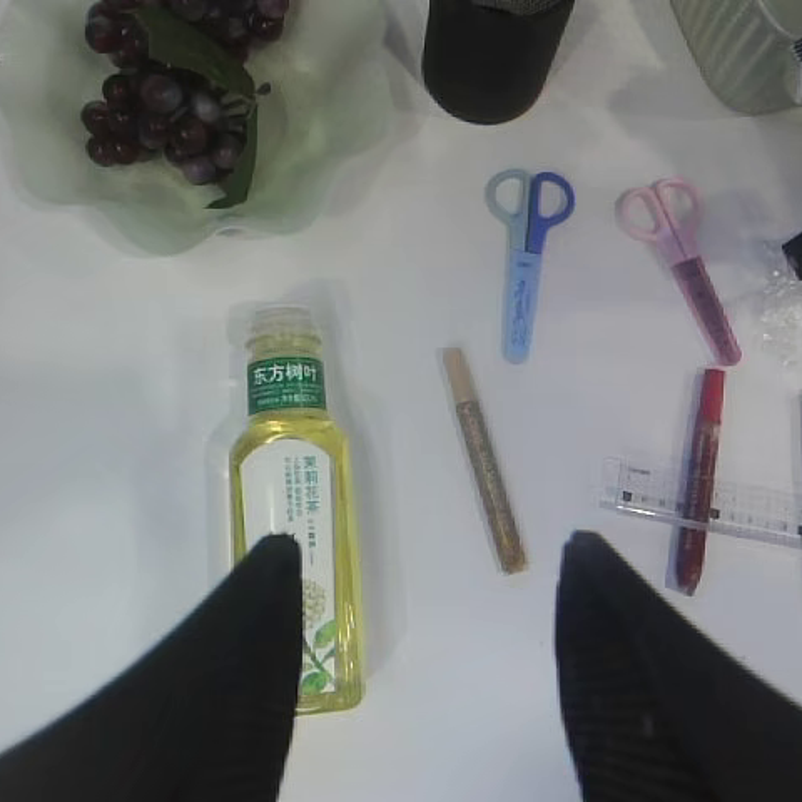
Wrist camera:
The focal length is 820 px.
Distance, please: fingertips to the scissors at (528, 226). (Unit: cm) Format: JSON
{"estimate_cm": 39.9}

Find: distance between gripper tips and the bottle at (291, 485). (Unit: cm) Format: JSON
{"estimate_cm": 28.3}

